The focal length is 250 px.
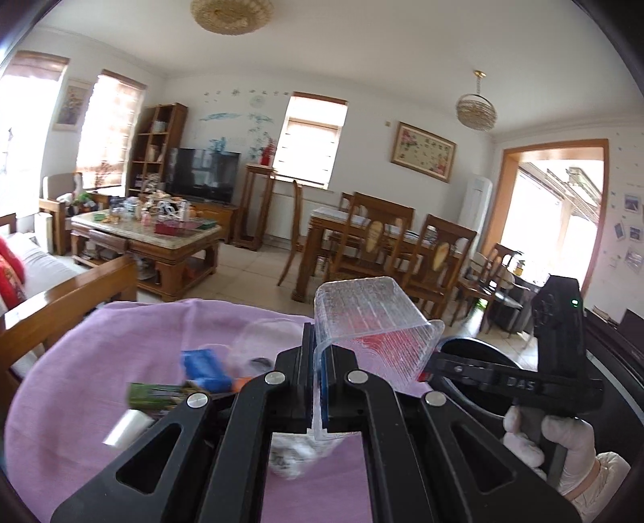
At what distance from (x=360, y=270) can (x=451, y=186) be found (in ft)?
8.896

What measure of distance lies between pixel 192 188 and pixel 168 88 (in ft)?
7.441

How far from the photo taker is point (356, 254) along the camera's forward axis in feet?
6.207

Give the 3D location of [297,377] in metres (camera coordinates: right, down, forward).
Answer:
(-0.007, 0.039, 0.083)

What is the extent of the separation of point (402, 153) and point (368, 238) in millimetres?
2385

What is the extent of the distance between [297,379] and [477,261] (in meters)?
3.759

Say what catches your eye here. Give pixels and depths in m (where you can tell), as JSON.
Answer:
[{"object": "clear round lid", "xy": [262, 342]}, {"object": "purple-clothed table", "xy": [101, 354]}, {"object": "blue pack", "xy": [205, 366], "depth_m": 0.258}, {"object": "green box", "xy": [155, 394], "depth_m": 0.197}, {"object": "clear ribbed plastic tray", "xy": [370, 322]}]

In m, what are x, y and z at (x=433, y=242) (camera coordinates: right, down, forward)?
(0.880, -0.202, 1.717)

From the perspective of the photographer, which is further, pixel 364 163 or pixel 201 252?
pixel 364 163

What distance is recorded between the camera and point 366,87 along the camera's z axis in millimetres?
3028

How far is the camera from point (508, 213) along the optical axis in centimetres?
304.9

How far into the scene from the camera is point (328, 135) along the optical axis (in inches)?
132.03

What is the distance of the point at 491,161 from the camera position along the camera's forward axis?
10.350ft

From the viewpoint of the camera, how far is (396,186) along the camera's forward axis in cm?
346.5

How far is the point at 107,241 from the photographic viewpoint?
1.443 metres

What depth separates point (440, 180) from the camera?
11.014 feet

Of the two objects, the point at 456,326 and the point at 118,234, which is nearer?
the point at 118,234

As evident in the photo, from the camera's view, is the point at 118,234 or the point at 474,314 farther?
the point at 474,314
